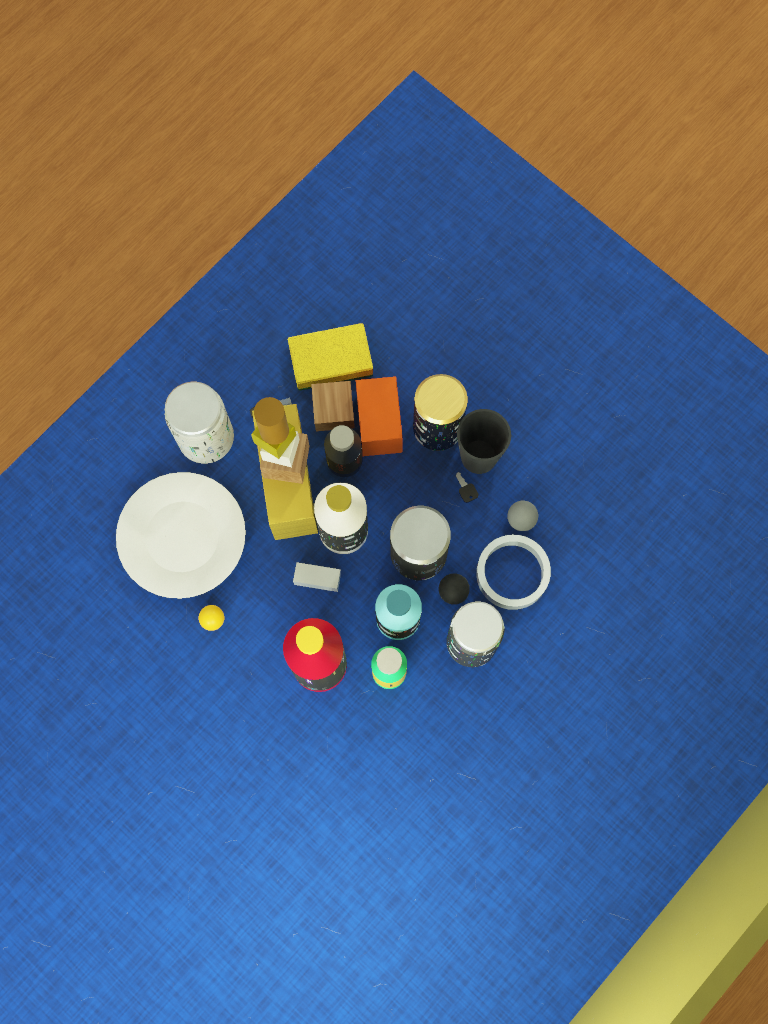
Prompt: I need the actual distance from the block at pixel 317,577 to the jar at pixel 199,422, not the on-screen one. (Unit: cm)
Response: 25cm

Prompt: Please tell me the depth of the plate at pixel 180,535 as seen from the camera. (Unit: cm)
Response: 170cm

Prompt: Can you measure the plate at pixel 180,535 to the cylinder at pixel 271,420 (cm)?
Response: 32cm

Prompt: What's the depth of the spot at pixel 146,933 in this frame (cm)?
Response: 159cm

Prompt: Estimate how far from the lens the cylinder at pixel 271,420 is. (Unit: cm)
Response: 145cm

Prompt: From the camera's point of view, which is nearer: the jar at pixel 199,422 or the spot at pixel 257,190?
Response: the jar at pixel 199,422

Prompt: The spot at pixel 187,763 or the spot at pixel 758,225, which one's closer?
Response: the spot at pixel 187,763

Prompt: Could you check if the block at pixel 317,577 is closer to the camera than 70cm? True or false?
Response: false

